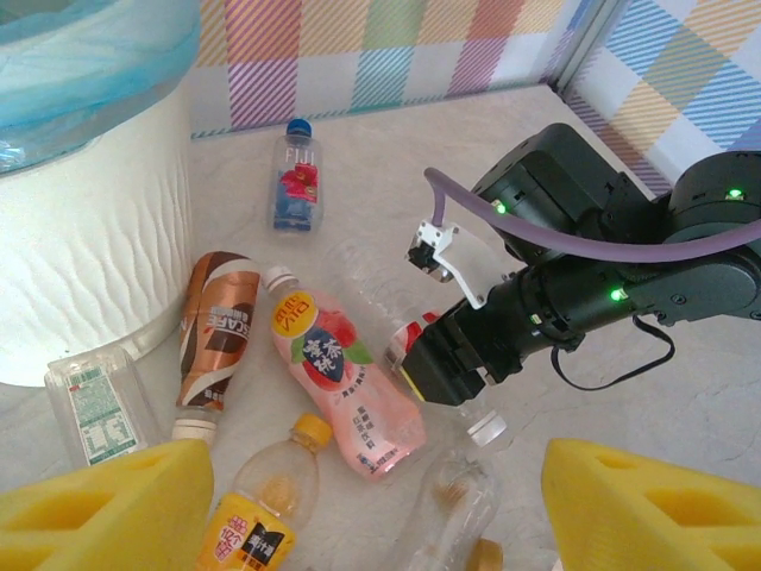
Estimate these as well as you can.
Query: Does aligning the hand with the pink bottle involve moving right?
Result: No
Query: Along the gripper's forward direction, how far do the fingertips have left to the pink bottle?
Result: It's 9 inches.
